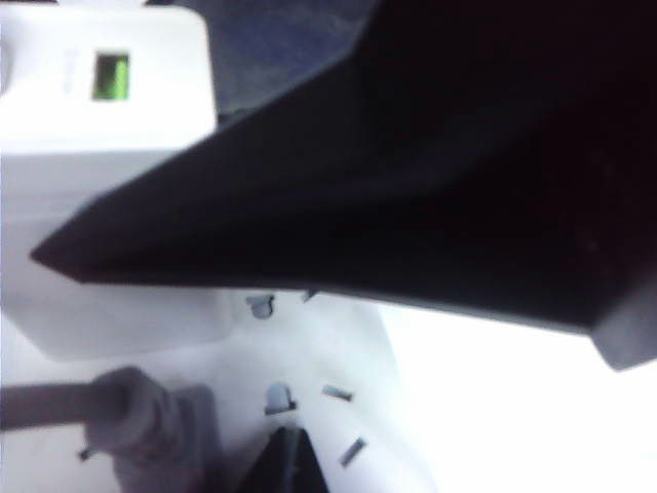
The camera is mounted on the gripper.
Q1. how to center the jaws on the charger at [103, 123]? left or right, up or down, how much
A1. About 18 mm left and 65 mm up.

